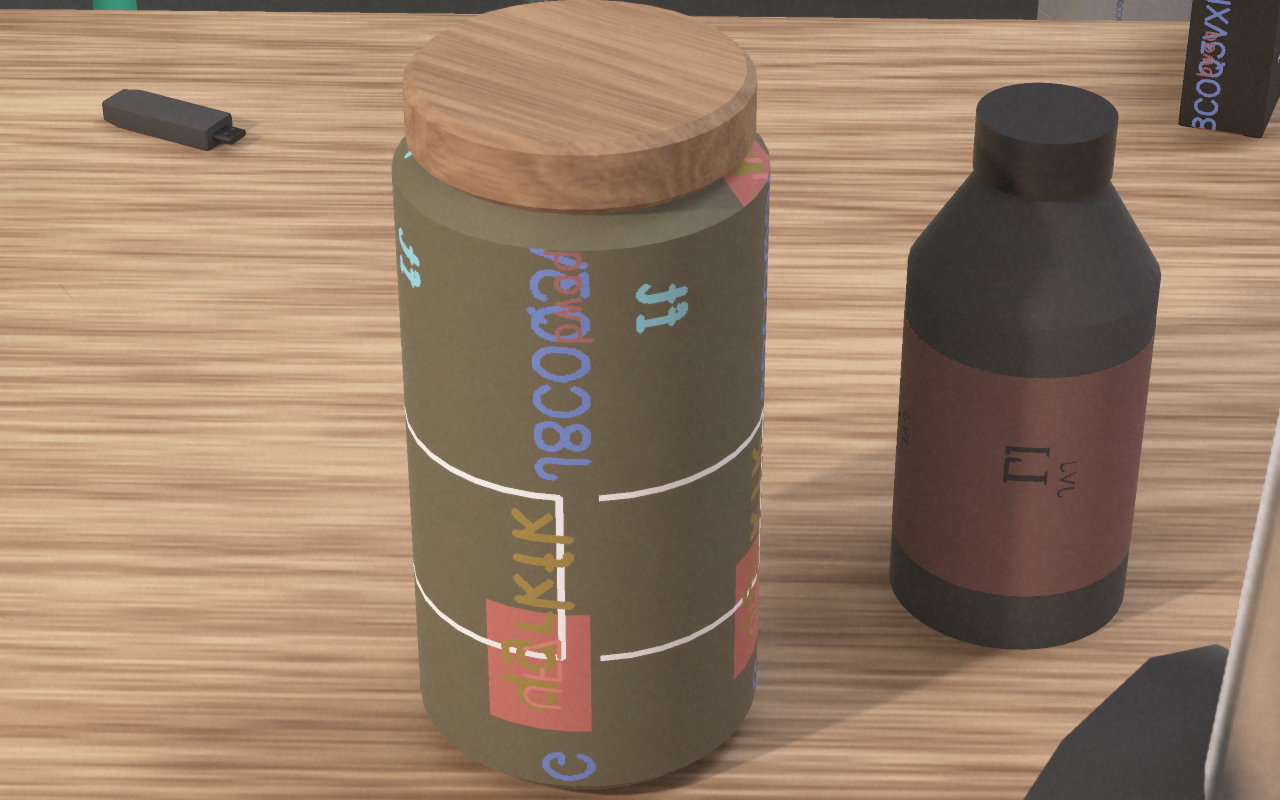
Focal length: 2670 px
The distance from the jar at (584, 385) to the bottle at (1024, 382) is 11.3 cm.
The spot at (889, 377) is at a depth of 70.9 cm.
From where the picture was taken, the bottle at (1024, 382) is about 57.0 cm away.
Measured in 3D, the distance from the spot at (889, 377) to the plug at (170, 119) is 25.3 cm.
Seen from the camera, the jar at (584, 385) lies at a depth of 50.6 cm.
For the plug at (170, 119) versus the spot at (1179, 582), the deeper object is the plug at (170, 119).
